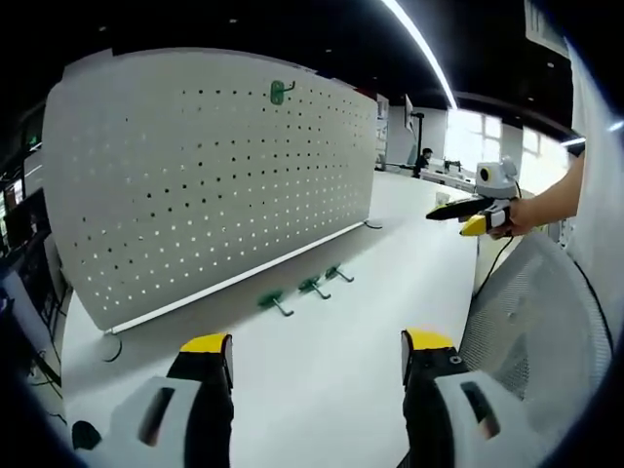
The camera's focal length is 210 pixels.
I want to know how far pixel column 267, row 400 is from the camera. Round it. Write numbers in words. -> sixteen centimetres
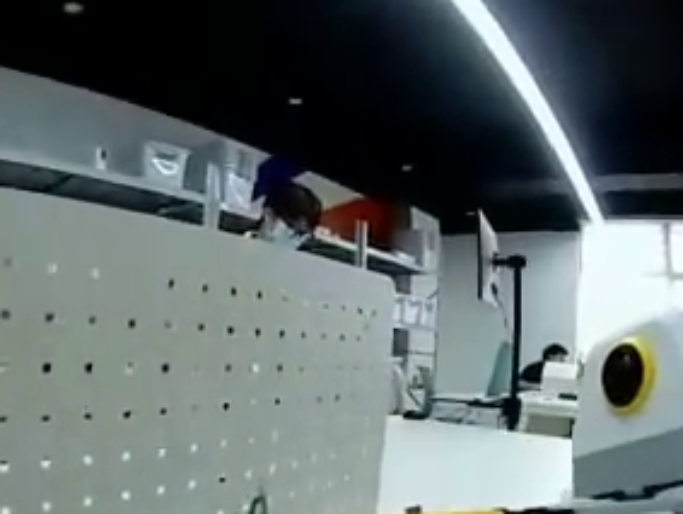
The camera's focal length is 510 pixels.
I want to know how far pixel column 22, row 155 is from the camera. Round it. Write numbers in words. -> one hundred ninety-four centimetres
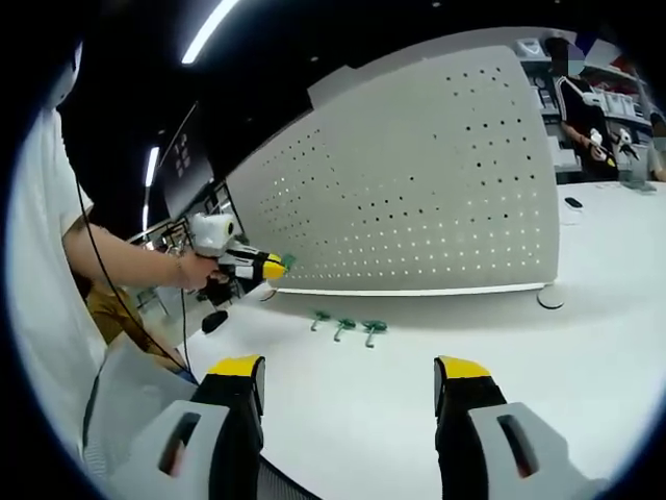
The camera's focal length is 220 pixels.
I want to know how far pixel column 369, row 195 is from the camera. Round it. Write numbers in words. -> thirty-five centimetres
